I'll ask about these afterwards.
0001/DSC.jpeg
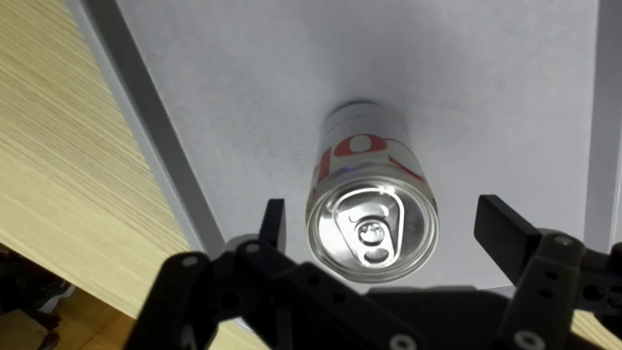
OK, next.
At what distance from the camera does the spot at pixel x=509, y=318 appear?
7.4cm

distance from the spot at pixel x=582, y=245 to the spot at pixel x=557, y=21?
14.7cm

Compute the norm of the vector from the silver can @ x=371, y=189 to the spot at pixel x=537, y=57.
14.7cm

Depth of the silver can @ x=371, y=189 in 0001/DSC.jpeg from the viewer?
13.8cm

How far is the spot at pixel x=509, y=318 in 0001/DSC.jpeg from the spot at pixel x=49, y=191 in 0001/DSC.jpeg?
32.4cm

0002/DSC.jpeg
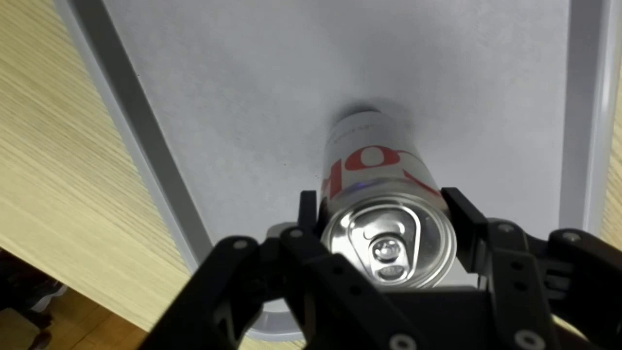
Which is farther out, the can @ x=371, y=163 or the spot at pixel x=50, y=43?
the spot at pixel x=50, y=43

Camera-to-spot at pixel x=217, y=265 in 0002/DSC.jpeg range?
10.4cm

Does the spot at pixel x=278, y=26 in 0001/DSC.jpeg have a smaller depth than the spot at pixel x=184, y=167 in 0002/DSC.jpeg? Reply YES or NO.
YES

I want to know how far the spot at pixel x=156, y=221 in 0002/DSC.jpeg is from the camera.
29.0cm

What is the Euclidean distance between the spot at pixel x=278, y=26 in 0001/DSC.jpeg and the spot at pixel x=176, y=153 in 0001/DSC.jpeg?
11.2cm

